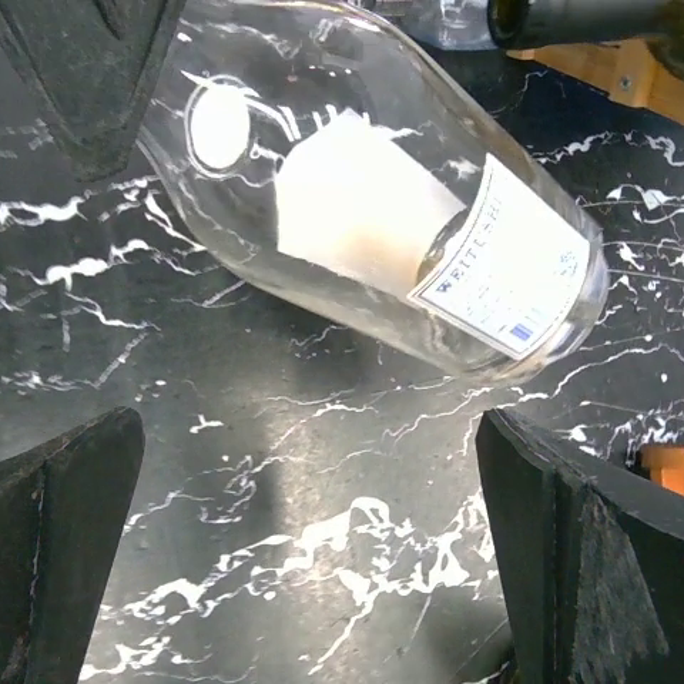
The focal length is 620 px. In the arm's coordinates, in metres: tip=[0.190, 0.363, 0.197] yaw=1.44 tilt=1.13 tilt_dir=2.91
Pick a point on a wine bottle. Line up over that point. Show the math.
Wine bottle: at (379, 200)
Where the gripper would land: (248, 465)
Error right in the image: about 0.021 m
Error up in the image: about 0.065 m
Image right, in the arm's axes = (cos(yaw), sin(yaw)) = (cos(1.44), sin(1.44)) = (0.130, 0.991)
Image up, in the arm's axes = (-sin(yaw), cos(yaw)) = (-0.991, 0.130)
Move = error right * image right + error up * image up = 0.021 * (0.130, 0.991) + 0.065 * (-0.991, 0.130) = (-0.062, 0.029) m
Goal = tip + move = (0.190, 0.363) + (-0.062, 0.029) = (0.128, 0.392) m
Length of the move = sqrt((-0.062)^2 + 0.029^2) = 0.068 m
Lined up already (within 0.02 m)? 0.068 >= 0.02, so no
